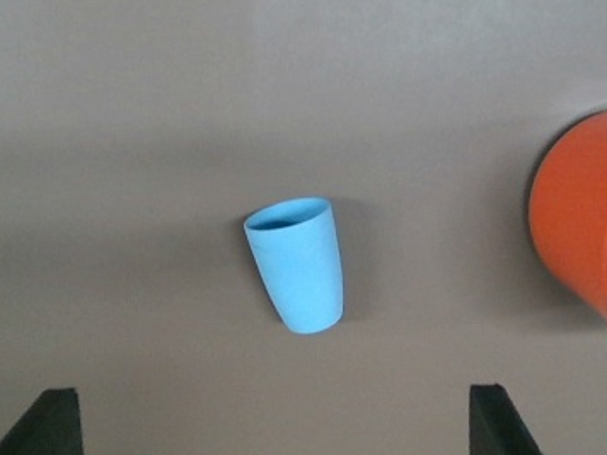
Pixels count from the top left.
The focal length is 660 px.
Please, the length of the cup at pixel x=290, y=234 (centimeters)? No need to be exact. Answer in JSON. -> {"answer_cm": 12}
Find the true width of the cup at pixel x=290, y=234. Answer in centimeters. No need to be exact. Answer in JSON. -> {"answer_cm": 7}
Please report the distance between the lens and the cup at pixel x=290, y=234. Answer in centimeters. No need to be exact. Answer in JSON. -> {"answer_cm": 56}
